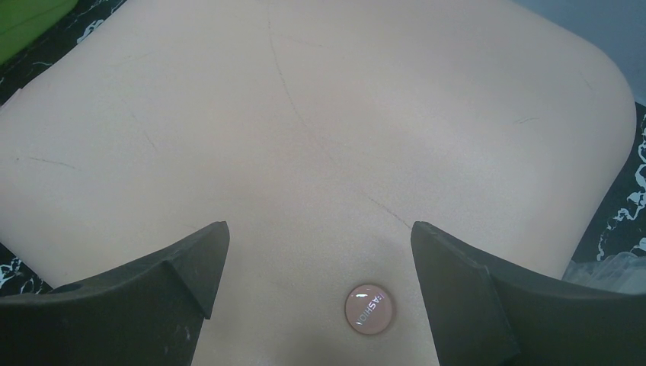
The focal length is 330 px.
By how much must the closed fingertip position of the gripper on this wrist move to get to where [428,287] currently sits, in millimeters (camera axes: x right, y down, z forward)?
(42, 19, -24)

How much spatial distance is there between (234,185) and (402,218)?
100 millimetres

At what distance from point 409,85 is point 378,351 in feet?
0.53

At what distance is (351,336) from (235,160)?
11.9cm

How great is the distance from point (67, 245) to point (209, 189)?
0.09 metres

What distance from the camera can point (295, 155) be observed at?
19.9 centimetres

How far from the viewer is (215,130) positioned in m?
0.20

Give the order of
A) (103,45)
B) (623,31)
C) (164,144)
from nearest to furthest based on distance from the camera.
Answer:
(164,144), (103,45), (623,31)

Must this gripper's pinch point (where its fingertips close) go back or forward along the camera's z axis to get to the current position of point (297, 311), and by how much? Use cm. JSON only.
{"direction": "forward", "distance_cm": 2.6}

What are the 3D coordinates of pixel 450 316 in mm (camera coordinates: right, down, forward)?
(40, 41, 104)

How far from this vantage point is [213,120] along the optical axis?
205 millimetres

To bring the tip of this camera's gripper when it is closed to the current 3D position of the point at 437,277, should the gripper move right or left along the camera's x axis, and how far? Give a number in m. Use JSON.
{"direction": "right", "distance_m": 0.042}

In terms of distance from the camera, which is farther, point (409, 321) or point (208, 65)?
point (208, 65)

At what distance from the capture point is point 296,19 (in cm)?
22.7

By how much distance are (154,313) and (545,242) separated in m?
0.20

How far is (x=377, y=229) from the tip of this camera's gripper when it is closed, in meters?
0.05

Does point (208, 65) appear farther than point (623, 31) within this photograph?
No

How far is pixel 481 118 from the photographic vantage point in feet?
0.68

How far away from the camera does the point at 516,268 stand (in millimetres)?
89

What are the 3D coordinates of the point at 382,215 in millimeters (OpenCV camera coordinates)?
(33, 17, 190)

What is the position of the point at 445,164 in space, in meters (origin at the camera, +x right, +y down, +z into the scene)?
(0.073, -0.013, 0.199)

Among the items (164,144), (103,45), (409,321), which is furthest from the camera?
(103,45)

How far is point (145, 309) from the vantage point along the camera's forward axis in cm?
8.1

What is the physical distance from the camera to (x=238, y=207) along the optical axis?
0.19 metres

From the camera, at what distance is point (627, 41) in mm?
431
